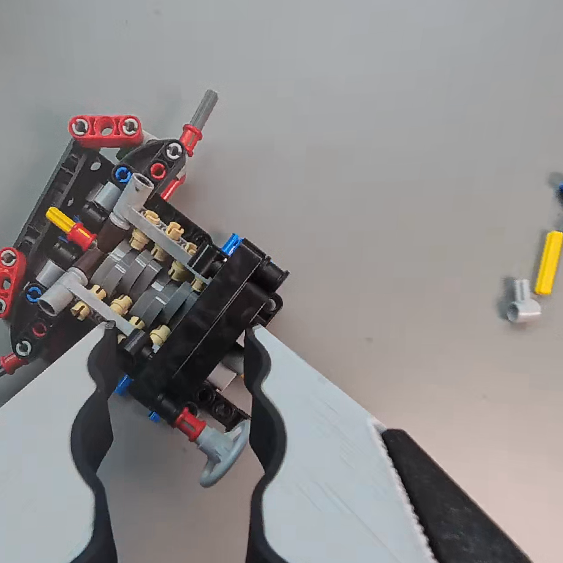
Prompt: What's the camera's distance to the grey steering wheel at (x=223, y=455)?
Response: 5.0 inches

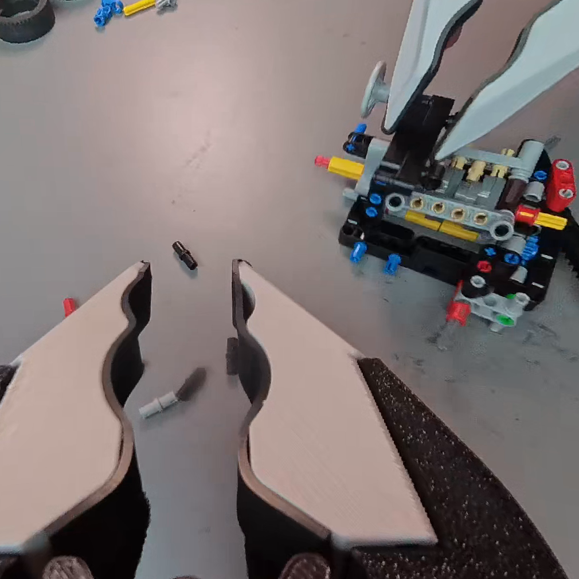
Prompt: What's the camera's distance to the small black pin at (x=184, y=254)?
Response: 8.5 inches

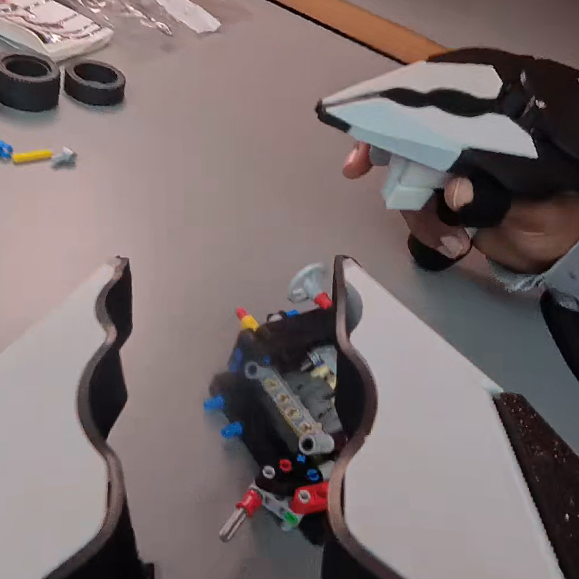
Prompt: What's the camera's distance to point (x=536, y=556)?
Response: 2.7 inches

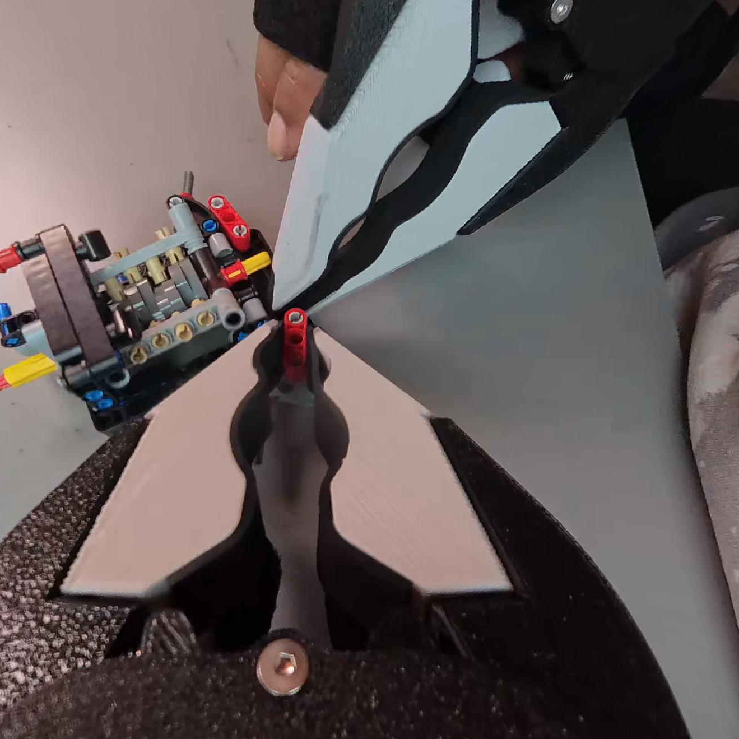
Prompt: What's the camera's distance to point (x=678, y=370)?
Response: 8.0 inches

